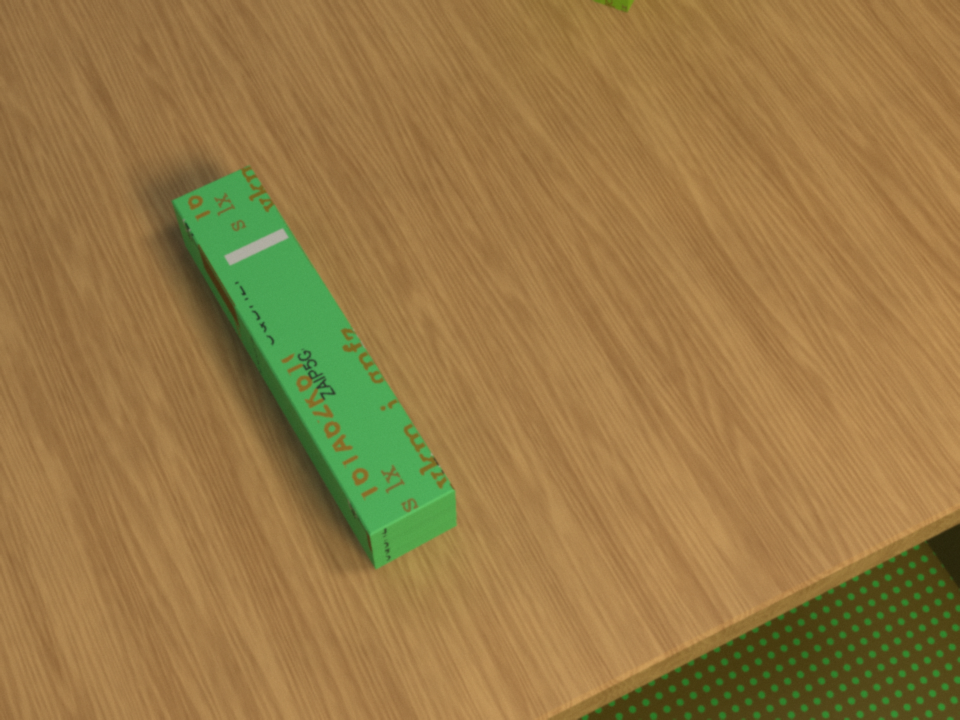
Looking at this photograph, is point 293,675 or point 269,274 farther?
point 269,274

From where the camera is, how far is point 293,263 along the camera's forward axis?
0.685m

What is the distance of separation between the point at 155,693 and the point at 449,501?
147 mm

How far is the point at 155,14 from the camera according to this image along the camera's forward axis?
810 millimetres

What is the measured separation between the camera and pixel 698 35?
80.2cm

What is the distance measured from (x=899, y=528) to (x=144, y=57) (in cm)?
45.4

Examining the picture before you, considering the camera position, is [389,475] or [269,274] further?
[269,274]

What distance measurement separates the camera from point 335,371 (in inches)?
25.87

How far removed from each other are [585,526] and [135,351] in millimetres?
228

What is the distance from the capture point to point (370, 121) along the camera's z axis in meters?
0.774

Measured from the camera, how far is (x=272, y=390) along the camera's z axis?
0.690 m

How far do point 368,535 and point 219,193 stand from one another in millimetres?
188

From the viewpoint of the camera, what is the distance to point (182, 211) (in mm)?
699

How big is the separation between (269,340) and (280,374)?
18 mm

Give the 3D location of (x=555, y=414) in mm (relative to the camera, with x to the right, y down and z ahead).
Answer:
(35, 25, 691)

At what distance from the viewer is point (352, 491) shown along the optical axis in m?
0.629

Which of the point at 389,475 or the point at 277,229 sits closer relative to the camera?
the point at 389,475

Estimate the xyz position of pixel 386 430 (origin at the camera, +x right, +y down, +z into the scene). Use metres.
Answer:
(-0.040, 0.030, 0.643)

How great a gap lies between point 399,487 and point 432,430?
0.062 meters

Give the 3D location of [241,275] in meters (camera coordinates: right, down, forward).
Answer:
(-0.109, -0.039, 0.682)

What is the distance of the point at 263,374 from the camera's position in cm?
69.2
